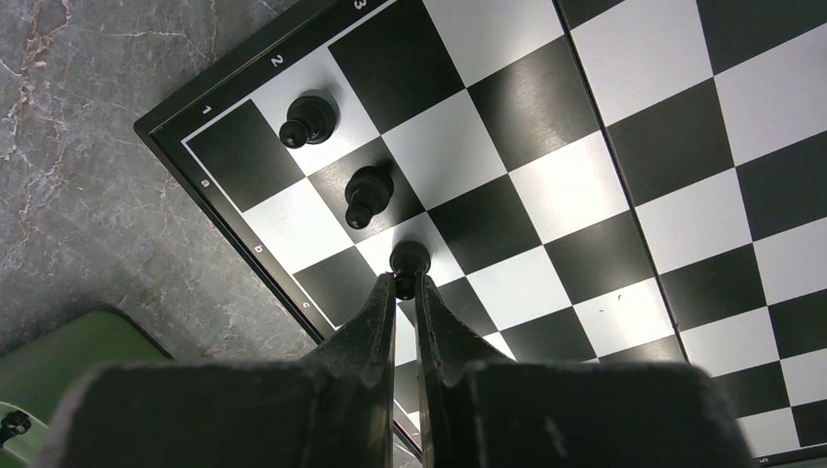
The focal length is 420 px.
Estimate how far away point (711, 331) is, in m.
0.17
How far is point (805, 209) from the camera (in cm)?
13.9
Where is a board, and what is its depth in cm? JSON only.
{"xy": [595, 132], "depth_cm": 13.3}
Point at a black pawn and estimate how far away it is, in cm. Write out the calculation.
Location: (369, 190)
Endpoints: (345, 197), (390, 197)
Size in the image = 390 - 345 = 45 px
True size ~ 1.5 cm
Depth = focal length * true size / size in the image = 420 * 1.5 / 45 = 14.0 cm
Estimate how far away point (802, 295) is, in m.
0.15
